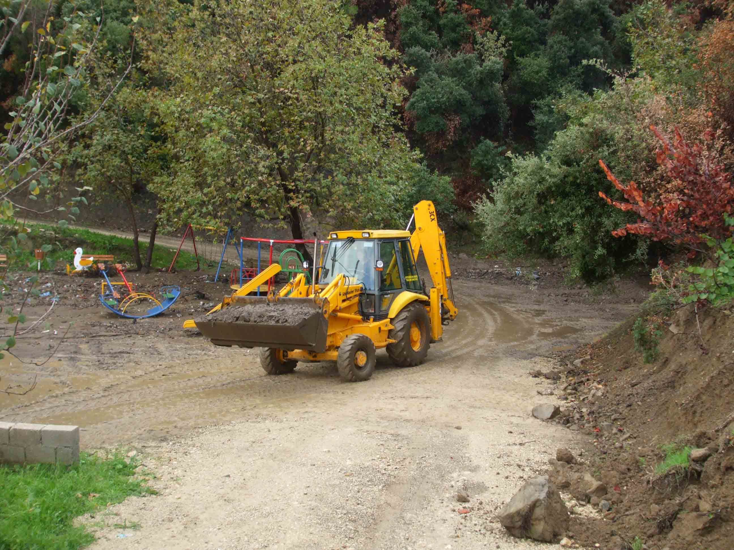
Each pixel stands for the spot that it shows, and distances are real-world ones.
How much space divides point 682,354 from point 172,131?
1420 centimetres

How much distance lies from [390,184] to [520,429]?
427 inches

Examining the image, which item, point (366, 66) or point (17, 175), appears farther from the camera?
point (366, 66)

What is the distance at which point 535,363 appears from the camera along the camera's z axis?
12.3 m

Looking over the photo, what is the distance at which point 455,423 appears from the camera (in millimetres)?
8117

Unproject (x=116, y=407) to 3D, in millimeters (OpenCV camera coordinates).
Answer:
(-3323, 1766, 8828)

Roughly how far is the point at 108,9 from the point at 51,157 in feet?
85.5

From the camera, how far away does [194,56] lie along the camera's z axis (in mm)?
16656

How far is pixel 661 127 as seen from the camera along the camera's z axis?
378 inches

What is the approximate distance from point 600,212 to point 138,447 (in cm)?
876

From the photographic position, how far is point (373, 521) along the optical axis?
5.43 m

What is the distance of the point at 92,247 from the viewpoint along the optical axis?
24.3 m

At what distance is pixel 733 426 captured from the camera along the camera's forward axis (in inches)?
205

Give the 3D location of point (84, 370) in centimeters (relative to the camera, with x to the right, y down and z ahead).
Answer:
(-468, 158, 1102)

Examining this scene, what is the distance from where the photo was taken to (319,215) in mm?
17812

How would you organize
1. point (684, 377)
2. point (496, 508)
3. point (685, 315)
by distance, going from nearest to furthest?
1. point (496, 508)
2. point (684, 377)
3. point (685, 315)

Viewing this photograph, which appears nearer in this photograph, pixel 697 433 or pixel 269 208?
pixel 697 433

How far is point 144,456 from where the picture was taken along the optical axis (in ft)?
22.3

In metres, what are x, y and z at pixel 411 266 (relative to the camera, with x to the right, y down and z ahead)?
(0.82, -0.16, 12.27)

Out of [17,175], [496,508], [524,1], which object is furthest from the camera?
[524,1]

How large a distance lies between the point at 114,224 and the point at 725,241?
28.7 metres

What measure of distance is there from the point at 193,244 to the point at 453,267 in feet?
34.6

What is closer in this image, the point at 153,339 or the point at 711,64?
the point at 711,64
